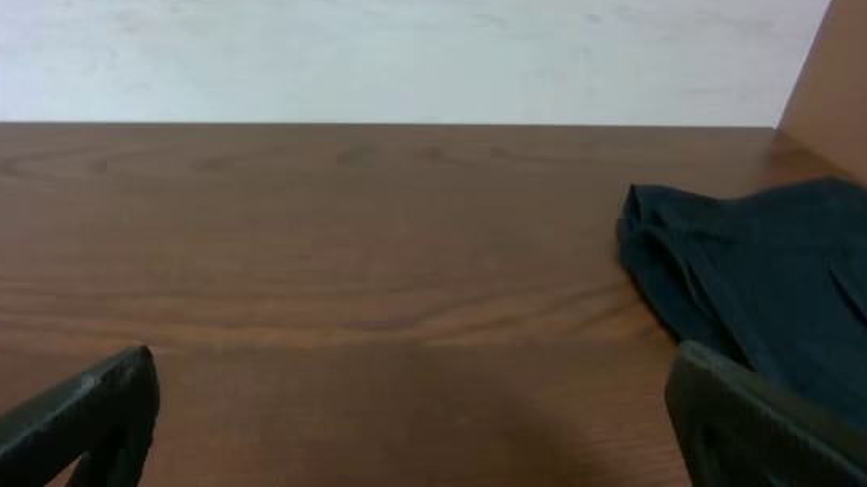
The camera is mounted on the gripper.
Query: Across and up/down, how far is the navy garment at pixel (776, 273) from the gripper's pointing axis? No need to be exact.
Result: right by 25 cm, down by 12 cm
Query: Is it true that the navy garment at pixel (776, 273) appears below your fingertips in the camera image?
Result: no
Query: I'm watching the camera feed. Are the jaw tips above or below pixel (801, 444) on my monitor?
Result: above
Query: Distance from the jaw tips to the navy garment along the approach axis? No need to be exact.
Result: approximately 23 cm
